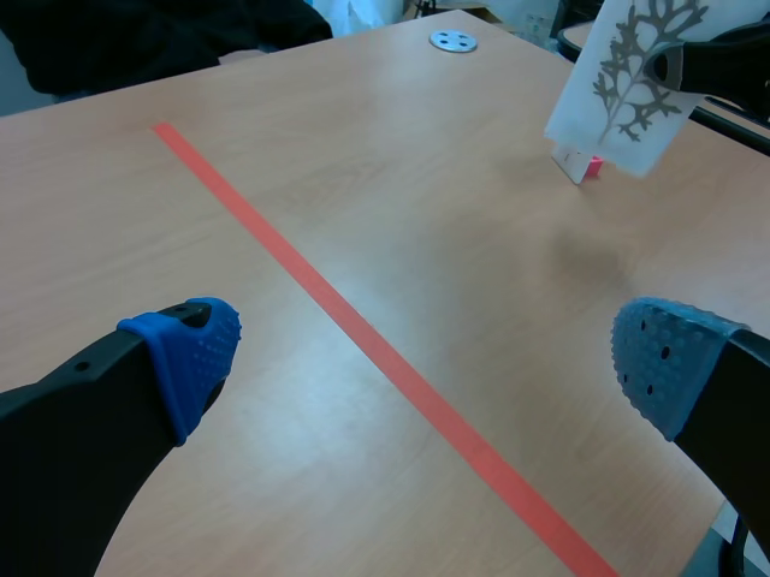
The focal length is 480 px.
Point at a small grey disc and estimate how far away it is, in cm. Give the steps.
Location: (454, 41)
Endpoints: (429, 38), (476, 43)
Apparent size = sqrt((476 - 429)**2 + (43 - 38)**2) = 47 px
True size ~ 6.8 cm
Distance from the camera = focal length * true size / apparent size = 480 * 6.8 / 47 = 69.4 cm
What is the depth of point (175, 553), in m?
0.25
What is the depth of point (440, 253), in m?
0.40
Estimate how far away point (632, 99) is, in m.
0.34
